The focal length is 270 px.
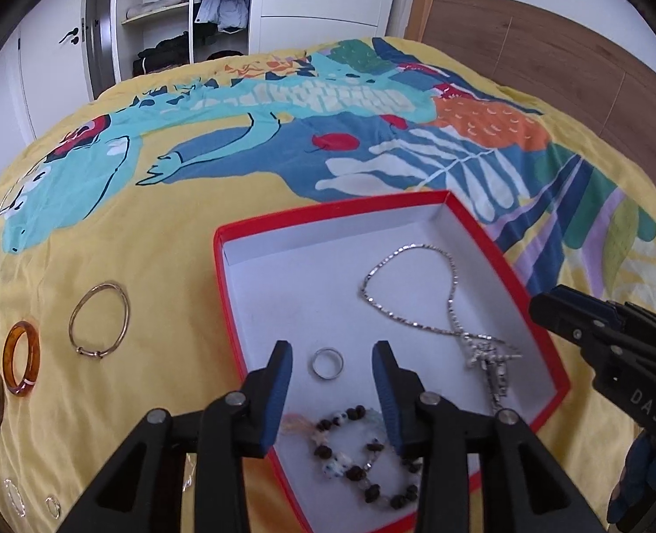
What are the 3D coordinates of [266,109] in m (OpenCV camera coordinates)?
(-0.101, -0.260, 0.381)

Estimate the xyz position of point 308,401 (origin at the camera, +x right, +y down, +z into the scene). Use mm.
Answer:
(-12, 79, 145)

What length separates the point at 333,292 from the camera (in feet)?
0.63

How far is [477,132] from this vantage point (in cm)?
39.2

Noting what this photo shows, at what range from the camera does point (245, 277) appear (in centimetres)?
19.0

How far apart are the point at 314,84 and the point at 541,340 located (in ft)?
1.98

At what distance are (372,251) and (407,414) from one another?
0.16 m

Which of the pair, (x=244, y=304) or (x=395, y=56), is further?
(x=395, y=56)

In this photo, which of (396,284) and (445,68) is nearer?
(396,284)

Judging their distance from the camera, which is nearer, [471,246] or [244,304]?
[244,304]

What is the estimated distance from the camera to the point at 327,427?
133 millimetres

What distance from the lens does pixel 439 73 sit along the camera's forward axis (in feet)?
1.76

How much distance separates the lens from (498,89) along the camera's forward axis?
52.6 centimetres

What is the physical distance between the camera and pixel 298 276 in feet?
0.64

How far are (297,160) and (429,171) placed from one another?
158 mm

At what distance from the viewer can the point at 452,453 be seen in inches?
1.97

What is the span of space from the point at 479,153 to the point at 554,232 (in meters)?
0.18
